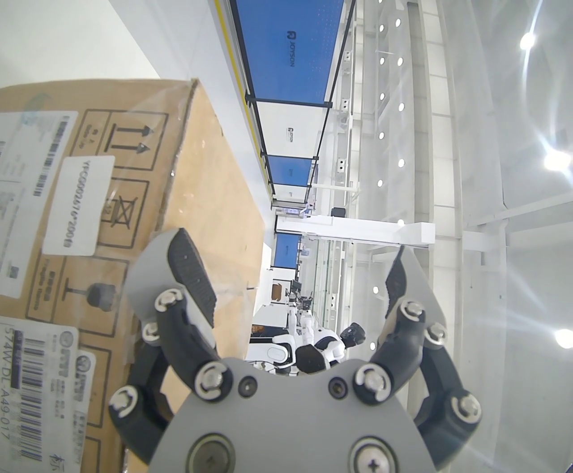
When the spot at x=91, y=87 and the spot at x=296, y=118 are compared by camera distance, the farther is the spot at x=296, y=118.
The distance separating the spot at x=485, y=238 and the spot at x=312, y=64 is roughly four hundred seventy-two centimetres.
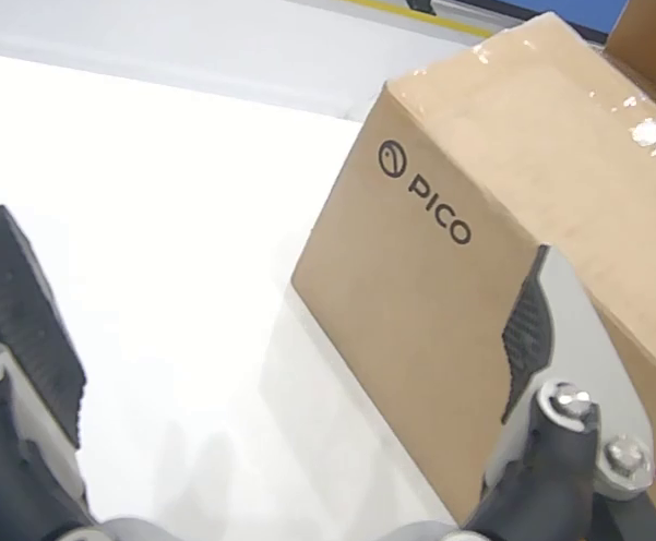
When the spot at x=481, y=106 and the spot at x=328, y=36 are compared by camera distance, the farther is the spot at x=328, y=36.
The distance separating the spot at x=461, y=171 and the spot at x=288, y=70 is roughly one hundred sixty-six centimetres.
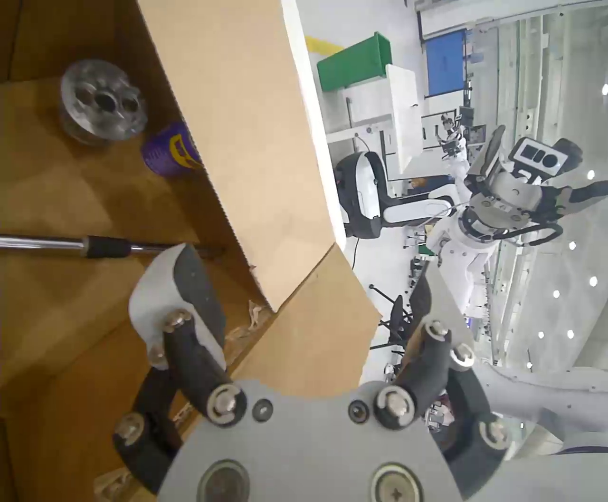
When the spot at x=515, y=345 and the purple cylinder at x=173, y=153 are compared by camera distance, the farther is the spot at x=515, y=345.
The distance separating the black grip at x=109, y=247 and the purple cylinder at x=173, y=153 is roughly ten centimetres.
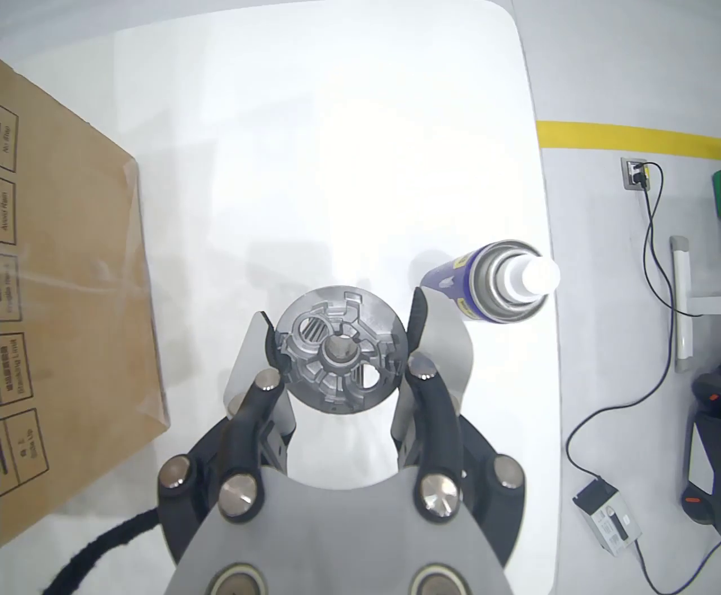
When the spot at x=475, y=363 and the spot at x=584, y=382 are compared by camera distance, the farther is the spot at x=584, y=382.
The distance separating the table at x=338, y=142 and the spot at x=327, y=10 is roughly thirteen centimetres.
